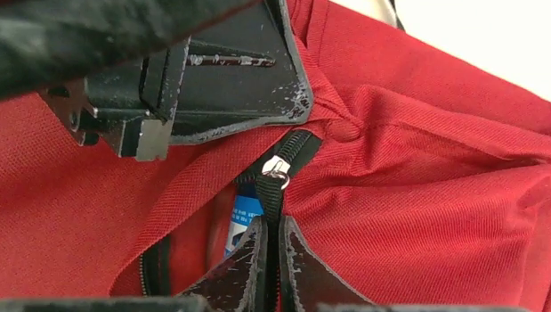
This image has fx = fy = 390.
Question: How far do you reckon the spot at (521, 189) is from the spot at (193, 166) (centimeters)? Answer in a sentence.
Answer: The spot at (193, 166) lies at a distance from the spot at (521, 189) of about 15.7 cm.

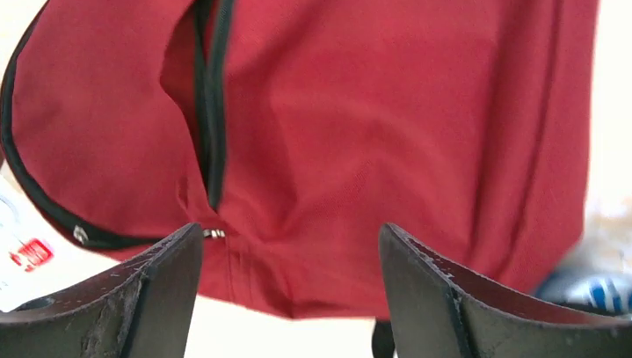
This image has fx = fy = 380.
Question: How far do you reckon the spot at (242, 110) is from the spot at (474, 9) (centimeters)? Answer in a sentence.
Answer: The spot at (474, 9) lies at a distance from the spot at (242, 110) of about 14.8 cm.

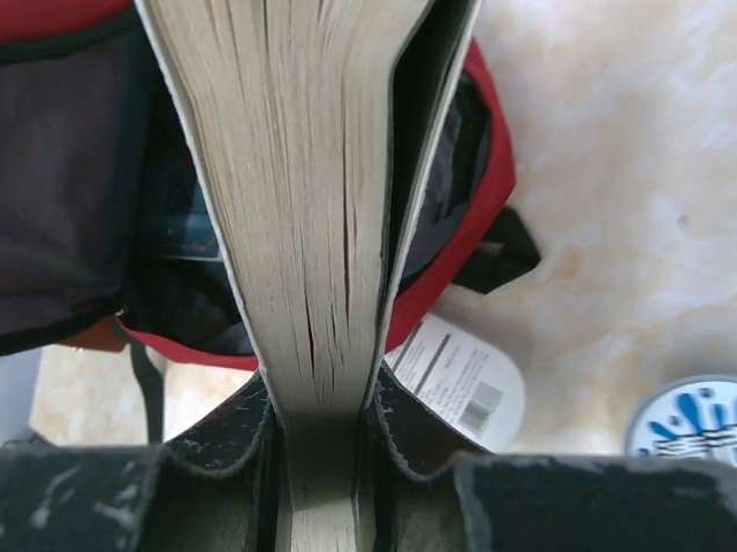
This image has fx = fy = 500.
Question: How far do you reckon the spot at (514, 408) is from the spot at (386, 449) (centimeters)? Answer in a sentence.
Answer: The spot at (386, 449) lies at a distance from the spot at (514, 408) of about 20.9 cm.

